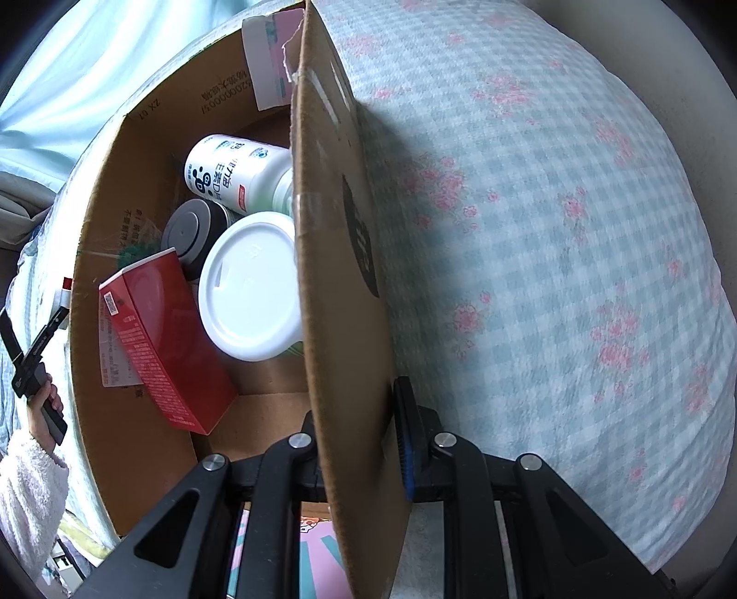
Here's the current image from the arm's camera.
1. What is the distance between the camera and point (x=266, y=79), in mm? No need to be exact.
227 mm
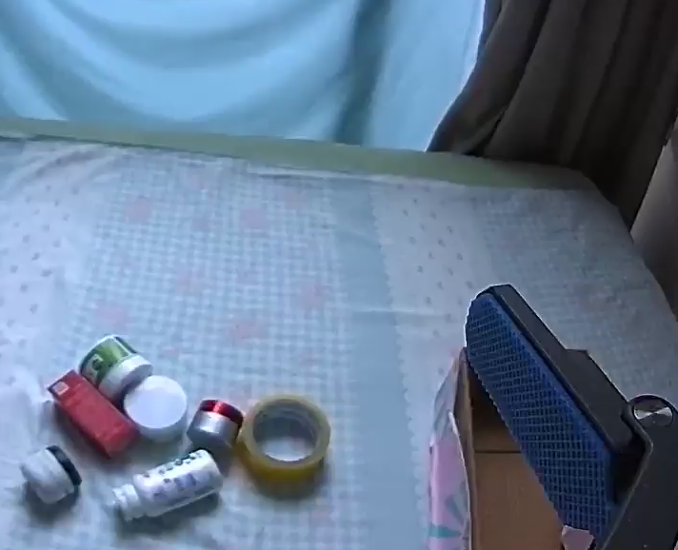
2. What is the distance between the camera and point (x=352, y=156), in mm? No need to be exact.
1070 mm
